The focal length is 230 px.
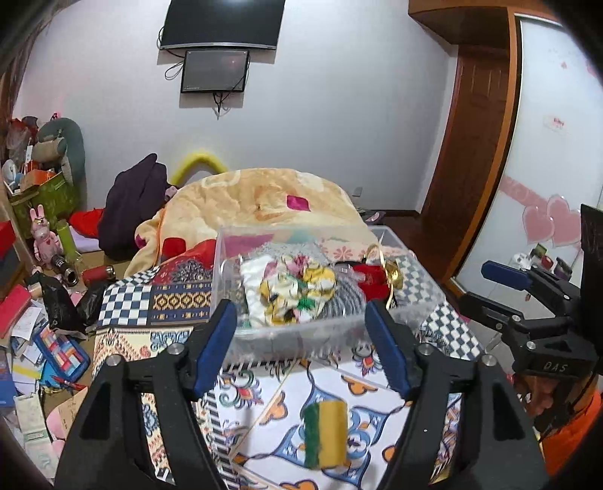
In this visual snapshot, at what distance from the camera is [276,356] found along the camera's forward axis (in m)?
0.22

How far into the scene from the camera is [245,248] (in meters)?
0.31

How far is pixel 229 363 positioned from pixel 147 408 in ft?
0.35

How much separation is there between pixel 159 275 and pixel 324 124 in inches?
60.04

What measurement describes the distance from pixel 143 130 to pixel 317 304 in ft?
5.11

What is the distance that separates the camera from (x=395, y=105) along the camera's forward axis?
1573 millimetres

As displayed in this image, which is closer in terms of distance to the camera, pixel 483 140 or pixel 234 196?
pixel 234 196

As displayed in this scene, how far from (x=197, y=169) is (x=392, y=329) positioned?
1.57 meters

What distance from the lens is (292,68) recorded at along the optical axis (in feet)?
3.96

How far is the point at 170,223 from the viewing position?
2.042ft

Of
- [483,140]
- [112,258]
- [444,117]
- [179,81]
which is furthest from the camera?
[444,117]

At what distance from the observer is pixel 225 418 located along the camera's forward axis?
0.536 ft

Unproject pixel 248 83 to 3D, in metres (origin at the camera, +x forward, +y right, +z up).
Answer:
(1.182, -0.338, 1.008)

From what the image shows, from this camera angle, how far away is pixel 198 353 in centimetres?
7.1

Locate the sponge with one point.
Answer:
(326, 433)

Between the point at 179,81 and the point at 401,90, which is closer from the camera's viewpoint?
the point at 179,81

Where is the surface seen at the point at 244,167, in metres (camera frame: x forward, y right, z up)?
(1.508, -0.396, 0.526)

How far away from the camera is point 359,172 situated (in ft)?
6.07

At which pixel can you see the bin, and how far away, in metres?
[302,331], 0.190 metres
